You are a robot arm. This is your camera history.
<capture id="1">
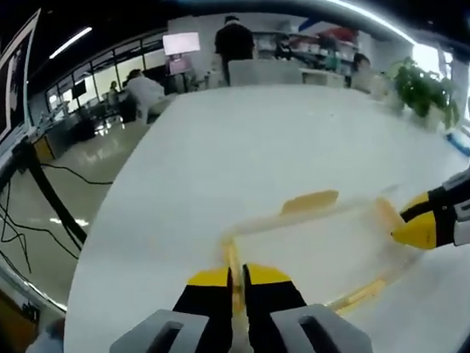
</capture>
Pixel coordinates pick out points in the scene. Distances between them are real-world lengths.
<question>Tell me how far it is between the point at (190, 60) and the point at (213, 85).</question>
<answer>0.57 m</answer>
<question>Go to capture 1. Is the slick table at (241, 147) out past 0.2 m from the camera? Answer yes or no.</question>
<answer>yes</answer>
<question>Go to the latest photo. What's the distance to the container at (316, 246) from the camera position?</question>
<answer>0.15 m</answer>
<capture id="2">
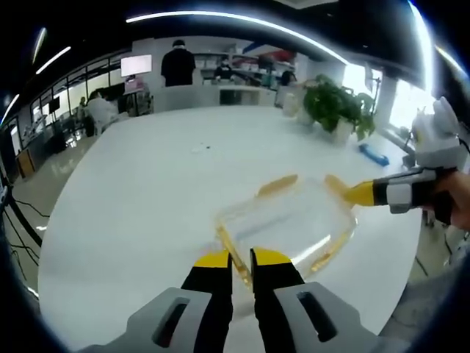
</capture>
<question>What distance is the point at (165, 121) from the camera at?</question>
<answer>0.67 m</answer>
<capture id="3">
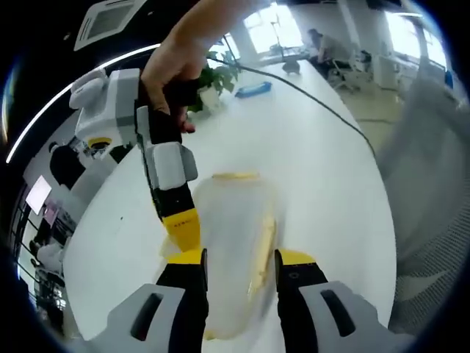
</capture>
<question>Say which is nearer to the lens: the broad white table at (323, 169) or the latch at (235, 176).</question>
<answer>the broad white table</answer>
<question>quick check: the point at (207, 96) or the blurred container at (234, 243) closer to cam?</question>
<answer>the blurred container at (234, 243)</answer>
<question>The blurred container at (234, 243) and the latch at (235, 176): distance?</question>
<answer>0.13 m</answer>
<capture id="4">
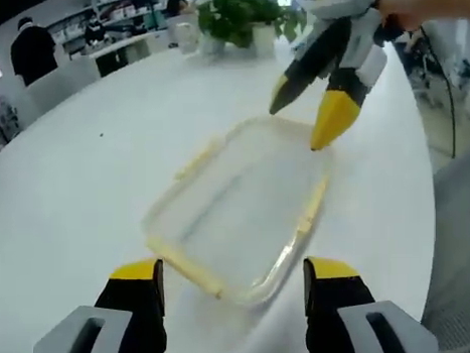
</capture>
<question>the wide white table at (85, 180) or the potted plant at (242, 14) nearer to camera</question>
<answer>the wide white table</answer>
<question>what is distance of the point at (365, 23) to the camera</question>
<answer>0.11 m</answer>
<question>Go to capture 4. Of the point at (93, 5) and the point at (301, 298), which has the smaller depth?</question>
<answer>the point at (301, 298)</answer>
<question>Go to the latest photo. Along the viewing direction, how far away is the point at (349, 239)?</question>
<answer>0.19 m</answer>
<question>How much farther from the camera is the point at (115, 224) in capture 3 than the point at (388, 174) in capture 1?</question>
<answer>0.13 m</answer>
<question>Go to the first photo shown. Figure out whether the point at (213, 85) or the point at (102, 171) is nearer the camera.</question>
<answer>the point at (102, 171)</answer>
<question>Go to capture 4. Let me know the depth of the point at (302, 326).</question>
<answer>0.14 m</answer>
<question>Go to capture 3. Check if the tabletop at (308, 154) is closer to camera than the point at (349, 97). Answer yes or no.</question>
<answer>yes</answer>
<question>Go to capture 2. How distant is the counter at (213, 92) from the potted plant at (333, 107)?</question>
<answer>0.76 m</answer>
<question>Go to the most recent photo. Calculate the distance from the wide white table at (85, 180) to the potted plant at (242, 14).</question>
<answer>0.61 m</answer>
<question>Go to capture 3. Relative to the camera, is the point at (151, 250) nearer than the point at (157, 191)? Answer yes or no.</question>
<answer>no</answer>
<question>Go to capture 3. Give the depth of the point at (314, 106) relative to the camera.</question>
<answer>0.40 m</answer>
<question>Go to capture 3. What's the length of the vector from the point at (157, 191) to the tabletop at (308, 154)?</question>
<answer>0.26 m</answer>
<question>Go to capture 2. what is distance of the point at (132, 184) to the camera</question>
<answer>0.29 m</answer>
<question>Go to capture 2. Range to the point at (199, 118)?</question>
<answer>0.70 m</answer>
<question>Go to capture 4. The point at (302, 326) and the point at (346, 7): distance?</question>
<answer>0.27 m</answer>
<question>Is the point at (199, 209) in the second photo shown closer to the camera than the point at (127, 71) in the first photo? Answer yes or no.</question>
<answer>yes</answer>
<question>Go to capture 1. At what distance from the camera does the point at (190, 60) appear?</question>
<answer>2.25 m</answer>
